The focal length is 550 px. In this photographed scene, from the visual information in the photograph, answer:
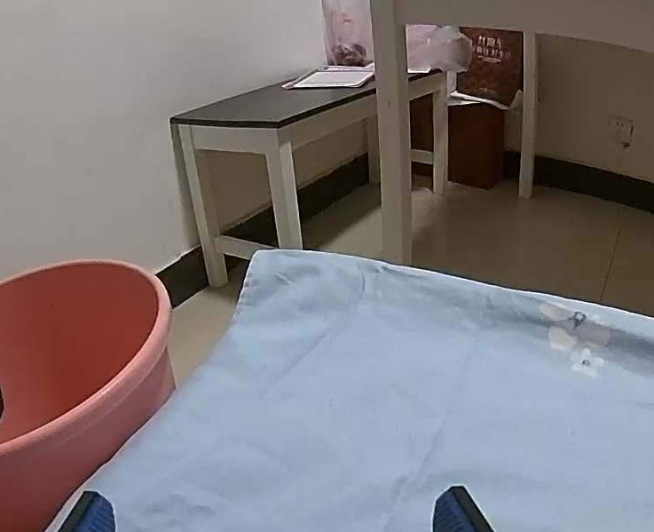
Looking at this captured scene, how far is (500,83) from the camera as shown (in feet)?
5.53

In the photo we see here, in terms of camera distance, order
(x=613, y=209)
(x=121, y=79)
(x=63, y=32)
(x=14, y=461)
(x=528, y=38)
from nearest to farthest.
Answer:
(x=14, y=461) < (x=63, y=32) < (x=121, y=79) < (x=528, y=38) < (x=613, y=209)

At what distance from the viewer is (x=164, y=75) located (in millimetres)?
1145

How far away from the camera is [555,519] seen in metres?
0.22

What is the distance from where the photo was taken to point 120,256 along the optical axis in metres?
1.15

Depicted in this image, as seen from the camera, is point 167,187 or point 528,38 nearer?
point 167,187

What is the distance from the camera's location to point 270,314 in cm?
36.4

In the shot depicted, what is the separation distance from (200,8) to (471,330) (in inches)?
44.79

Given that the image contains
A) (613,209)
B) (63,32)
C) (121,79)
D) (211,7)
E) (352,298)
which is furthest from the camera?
(613,209)

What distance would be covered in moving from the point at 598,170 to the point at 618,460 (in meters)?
1.75

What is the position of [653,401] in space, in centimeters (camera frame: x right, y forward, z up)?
(19.7, 27.8, -7.2)

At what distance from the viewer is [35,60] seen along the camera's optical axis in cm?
87.0

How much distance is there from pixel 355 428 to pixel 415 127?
1724 millimetres

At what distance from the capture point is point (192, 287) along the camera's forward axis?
1345 millimetres

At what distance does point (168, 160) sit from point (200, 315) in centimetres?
37.6

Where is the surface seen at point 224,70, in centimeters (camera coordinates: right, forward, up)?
(-24.5, 129.8, 49.7)

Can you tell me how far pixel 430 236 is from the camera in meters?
1.56

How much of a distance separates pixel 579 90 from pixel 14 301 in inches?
71.34

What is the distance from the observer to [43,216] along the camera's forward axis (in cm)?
96.1

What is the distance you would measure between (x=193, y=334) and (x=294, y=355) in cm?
92.5

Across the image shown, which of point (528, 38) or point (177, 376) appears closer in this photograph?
point (177, 376)

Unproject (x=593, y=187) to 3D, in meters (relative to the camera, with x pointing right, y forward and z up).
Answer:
(0.942, 1.771, 0.305)
